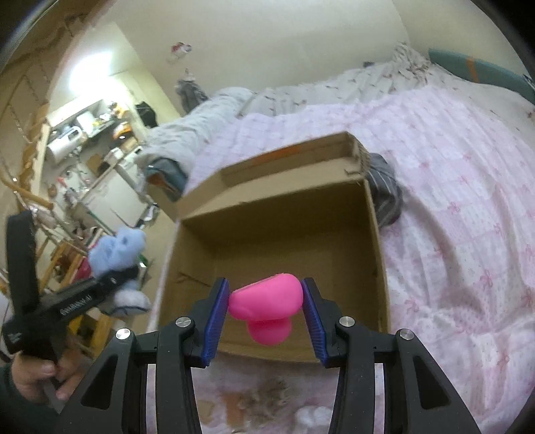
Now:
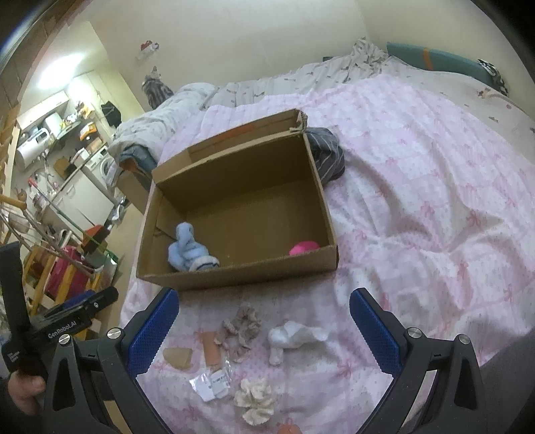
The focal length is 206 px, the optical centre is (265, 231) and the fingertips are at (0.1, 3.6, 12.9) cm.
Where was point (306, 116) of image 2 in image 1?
[362, 146]
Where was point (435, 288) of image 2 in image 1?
[473, 381]
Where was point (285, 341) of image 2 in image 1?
[311, 425]
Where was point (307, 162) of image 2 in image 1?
[366, 215]
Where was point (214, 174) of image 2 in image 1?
[251, 216]
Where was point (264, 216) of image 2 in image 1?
[306, 271]
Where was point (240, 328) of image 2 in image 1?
[266, 398]
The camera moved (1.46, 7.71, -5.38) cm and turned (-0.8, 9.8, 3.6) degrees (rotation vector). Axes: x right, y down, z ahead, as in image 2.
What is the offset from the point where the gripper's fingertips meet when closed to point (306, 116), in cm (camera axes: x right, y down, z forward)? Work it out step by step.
Match in image 1: (362, 146)
Lens distortion: too large to triangulate
Depth: about 26.9 cm
Right of the camera: about 6.1 cm
Down from the camera: about -17.3 cm
From the fingertips = (right, down, depth) - fingertips = (6.1, -17.3, 26.9) - (0.1, 3.6, 12.9) = (6.0, -20.9, 14.0) cm
Is that point where the fingertips would close? no
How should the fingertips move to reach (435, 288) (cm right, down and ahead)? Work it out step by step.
Match in image 1: (473, 381)
Lens distortion: too large to triangulate
Depth: about 16.8 cm
Right of the camera: about 19.4 cm
Down from the camera: about 6.4 cm
From the fingertips = (right, down, depth) - fingertips = (19.4, 6.4, 16.8) - (0.1, 3.6, 12.9) = (19.3, 2.8, 3.9) cm
Is that point where the fingertips would close? no
